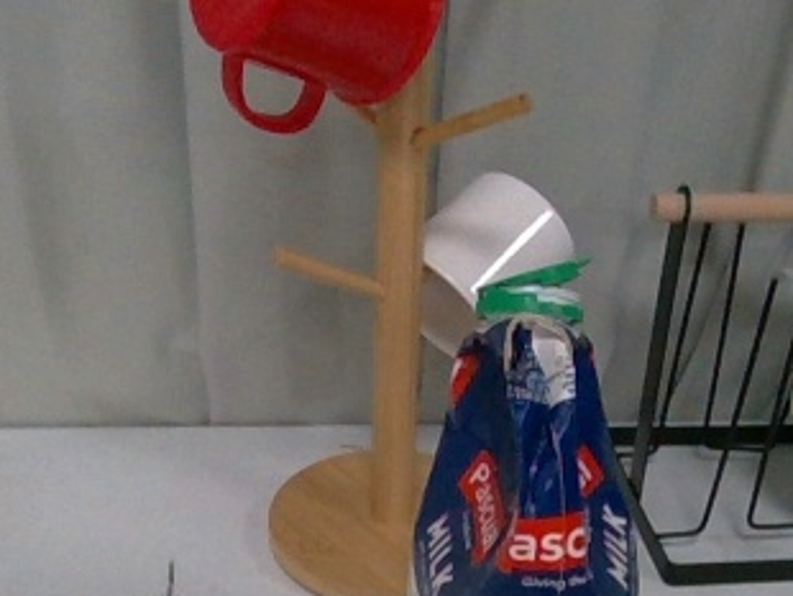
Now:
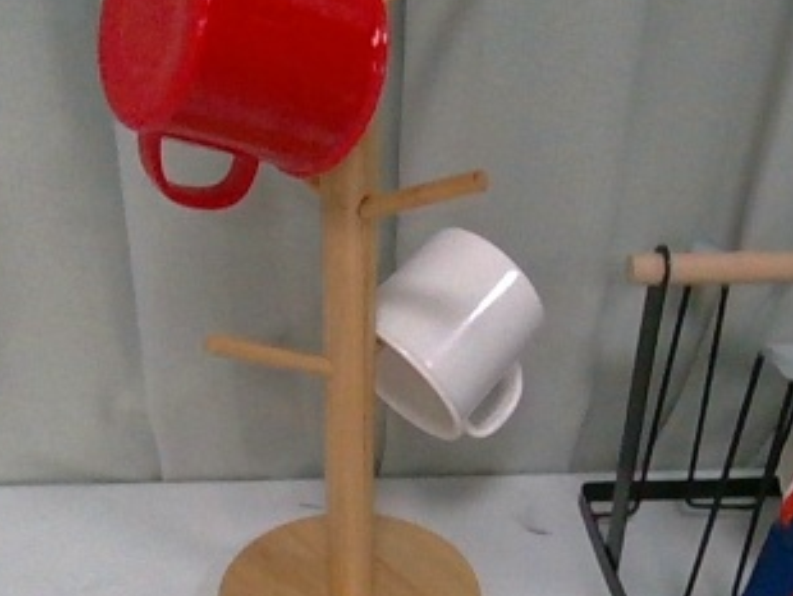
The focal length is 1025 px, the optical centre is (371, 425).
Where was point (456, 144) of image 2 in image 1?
[495, 97]
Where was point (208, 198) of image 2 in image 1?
[279, 123]
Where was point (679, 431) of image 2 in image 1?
[695, 382]
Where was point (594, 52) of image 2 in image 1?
[622, 12]
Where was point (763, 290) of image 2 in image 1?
[775, 239]
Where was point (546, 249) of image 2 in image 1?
[574, 198]
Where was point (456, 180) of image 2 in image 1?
[504, 103]
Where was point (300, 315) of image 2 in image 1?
[347, 260]
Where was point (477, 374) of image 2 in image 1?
hidden
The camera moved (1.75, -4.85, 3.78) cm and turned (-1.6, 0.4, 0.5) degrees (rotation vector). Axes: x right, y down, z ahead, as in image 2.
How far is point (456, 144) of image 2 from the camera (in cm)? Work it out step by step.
In image 1: (495, 97)
Lens distortion: small
Without the rotation = (495, 97) rotated by (1.6, -0.4, -0.5) degrees = (486, 64)
Shift in y = 64 - 144 = -80 px
Pixels from centre = 64 - 425 = -361 px
Depth = (focal length * move down - pixels from centre * move ahead) / shift = (1025 * (-4.85) - (-361) * 3.78) / (-80) = (-4971.25 - (-1364.58)) / (-80) = -3606.67 / (-80) = 45.1 cm
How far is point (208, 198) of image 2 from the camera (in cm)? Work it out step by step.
In image 1: (279, 123)
Lens distortion: small
Without the rotation = (279, 123) rotated by (1.6, -0.4, -0.5) degrees = (268, 92)
Shift in y = 92 - 198 = -106 px
Pixels from centre = 92 - 425 = -333 px
Depth = (focal length * move down - pixels from centre * move ahead) / shift = (1025 * (-4.85) - (-333) * 3.78) / (-106) = (-4971.25 - (-1258.74)) / (-106) = -3712.51 / (-106) = 35.0 cm
